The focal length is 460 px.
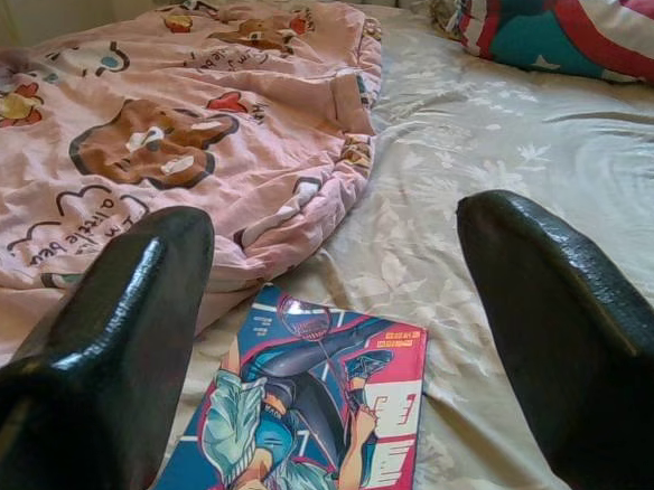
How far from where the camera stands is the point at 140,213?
0.469 meters

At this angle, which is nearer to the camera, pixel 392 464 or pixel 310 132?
pixel 392 464

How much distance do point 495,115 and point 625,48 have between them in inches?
12.31

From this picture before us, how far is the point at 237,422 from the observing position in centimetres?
30.3

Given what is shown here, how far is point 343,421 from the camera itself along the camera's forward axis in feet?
1.016

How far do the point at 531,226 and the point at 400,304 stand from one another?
0.339 m

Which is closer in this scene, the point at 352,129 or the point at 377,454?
the point at 377,454

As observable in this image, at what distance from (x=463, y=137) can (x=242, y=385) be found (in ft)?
1.721

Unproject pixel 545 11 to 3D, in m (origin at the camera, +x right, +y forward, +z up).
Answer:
(0.422, 0.854, 0.451)

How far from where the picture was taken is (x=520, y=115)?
75.4 cm

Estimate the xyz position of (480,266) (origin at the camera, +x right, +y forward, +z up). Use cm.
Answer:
(3.2, 9.5, -0.5)

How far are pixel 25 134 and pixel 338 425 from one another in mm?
546

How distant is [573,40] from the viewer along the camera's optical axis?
0.851 meters

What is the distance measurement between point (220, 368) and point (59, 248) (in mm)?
222

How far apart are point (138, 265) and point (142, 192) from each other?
0.467 m

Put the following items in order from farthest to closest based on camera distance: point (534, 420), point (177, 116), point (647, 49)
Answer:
1. point (647, 49)
2. point (177, 116)
3. point (534, 420)

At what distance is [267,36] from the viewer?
94.0cm

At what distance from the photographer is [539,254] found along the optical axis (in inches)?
2.79

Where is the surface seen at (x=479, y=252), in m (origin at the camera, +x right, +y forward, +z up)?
(0.032, 0.094, -0.001)

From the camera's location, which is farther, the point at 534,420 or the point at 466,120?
the point at 466,120

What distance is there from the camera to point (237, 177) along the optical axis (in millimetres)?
528

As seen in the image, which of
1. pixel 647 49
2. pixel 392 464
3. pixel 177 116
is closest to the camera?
pixel 392 464

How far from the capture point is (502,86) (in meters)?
0.850
